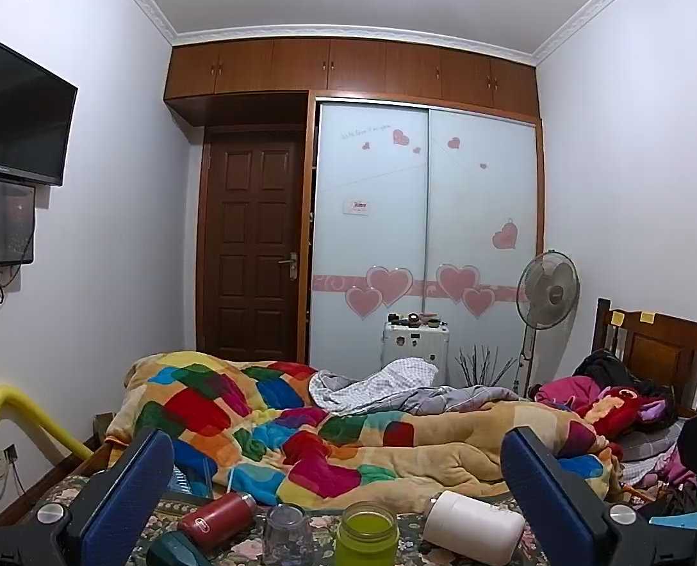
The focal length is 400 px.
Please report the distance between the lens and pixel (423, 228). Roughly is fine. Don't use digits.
eight feet
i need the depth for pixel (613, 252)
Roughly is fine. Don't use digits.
five feet
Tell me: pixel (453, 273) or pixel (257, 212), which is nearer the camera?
pixel (453, 273)
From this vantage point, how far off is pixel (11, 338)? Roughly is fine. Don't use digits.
three feet
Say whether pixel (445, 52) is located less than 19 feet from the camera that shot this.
yep
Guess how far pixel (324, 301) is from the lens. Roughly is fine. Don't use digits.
eight feet
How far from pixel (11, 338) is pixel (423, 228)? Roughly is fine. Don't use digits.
seven feet
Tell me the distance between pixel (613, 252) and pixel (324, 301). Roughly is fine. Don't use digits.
five feet
